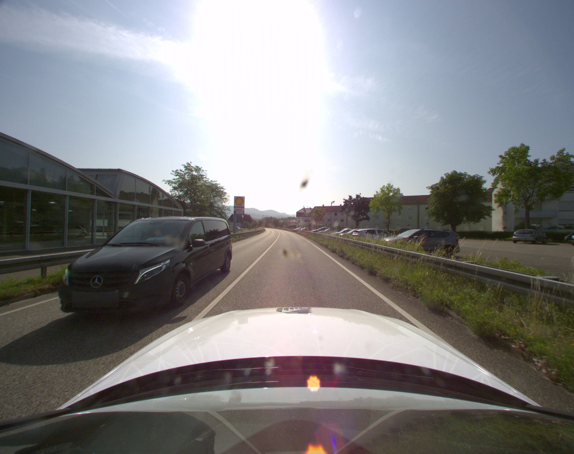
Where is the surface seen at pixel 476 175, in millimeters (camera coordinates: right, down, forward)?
(33785, -8985, 39226)

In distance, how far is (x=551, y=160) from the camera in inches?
997

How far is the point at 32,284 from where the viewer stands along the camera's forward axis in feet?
16.7

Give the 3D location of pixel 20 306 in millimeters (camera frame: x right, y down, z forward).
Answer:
(-5644, 1652, 4475)

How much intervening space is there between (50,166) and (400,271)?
68.6 feet

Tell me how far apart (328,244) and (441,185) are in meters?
39.8

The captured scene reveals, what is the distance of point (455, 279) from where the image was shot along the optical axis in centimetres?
459

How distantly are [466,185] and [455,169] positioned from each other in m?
5.07

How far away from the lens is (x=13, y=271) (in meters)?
4.94

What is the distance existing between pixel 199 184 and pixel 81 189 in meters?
45.5

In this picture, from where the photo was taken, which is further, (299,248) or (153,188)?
(153,188)

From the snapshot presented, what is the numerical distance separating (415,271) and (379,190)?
42.0 metres

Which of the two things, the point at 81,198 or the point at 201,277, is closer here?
the point at 201,277

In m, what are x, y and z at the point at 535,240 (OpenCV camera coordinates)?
(24.10, 1.47, 21.13)

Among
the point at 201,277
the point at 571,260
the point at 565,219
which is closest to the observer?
the point at 201,277

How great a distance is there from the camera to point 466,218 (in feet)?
144

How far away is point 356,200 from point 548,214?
30072 mm

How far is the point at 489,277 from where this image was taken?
3.65 metres

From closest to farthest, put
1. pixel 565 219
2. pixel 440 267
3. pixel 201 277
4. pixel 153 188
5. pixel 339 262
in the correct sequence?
pixel 440 267 → pixel 201 277 → pixel 339 262 → pixel 153 188 → pixel 565 219

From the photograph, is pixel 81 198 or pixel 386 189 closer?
pixel 81 198

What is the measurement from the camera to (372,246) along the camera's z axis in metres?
8.09

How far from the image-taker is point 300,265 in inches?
335

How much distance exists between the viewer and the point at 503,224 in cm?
3888
